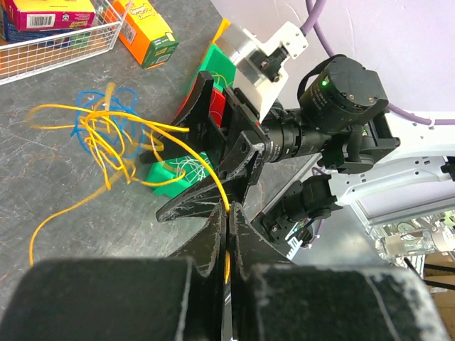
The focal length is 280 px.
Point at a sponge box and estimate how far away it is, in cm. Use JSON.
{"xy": [147, 35], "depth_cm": 53.5}
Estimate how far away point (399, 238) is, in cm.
85.3
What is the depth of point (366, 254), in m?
0.83
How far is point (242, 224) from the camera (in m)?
0.11
